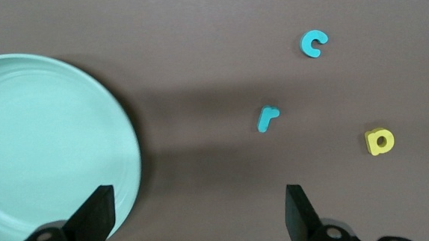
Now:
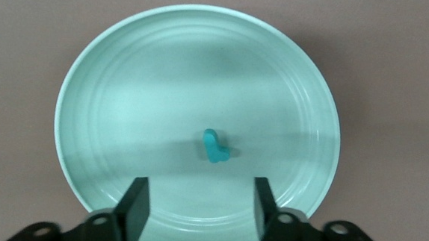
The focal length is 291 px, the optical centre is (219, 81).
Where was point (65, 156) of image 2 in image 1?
out of view
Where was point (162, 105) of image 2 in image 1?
[12, 130]
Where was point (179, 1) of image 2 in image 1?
[22, 51]
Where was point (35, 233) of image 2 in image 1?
on the gripper
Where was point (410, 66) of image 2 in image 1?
[200, 94]
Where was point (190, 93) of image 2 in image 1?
[34, 120]
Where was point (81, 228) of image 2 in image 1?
on the gripper
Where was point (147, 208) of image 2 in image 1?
on the gripper
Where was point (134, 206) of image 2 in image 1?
on the gripper
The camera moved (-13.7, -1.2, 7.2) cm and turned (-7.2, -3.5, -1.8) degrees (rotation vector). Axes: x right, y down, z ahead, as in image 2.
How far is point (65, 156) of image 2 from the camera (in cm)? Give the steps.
In image 1: out of view, so can't triangulate
Depth by eye ≈ 20.7 cm
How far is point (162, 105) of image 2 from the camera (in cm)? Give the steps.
In image 1: (12, 130)
Lens distortion: small
Without the rotation = (12, 130) rotated by (7.2, 3.5, 1.8) degrees = (39, 86)
Disparity in x = 39 − 162 = -123 px
Pixels from centre = 39 − 219 = -180 px
Depth = (focal length × move right − pixels from centre × move ahead) ÷ disparity = (291 × (-13.7) − (-180) × 7.2) ÷ (-123) = (-3986.7 − (-1296)) ÷ (-123) = -2690.7 ÷ (-123) = 21.9 cm
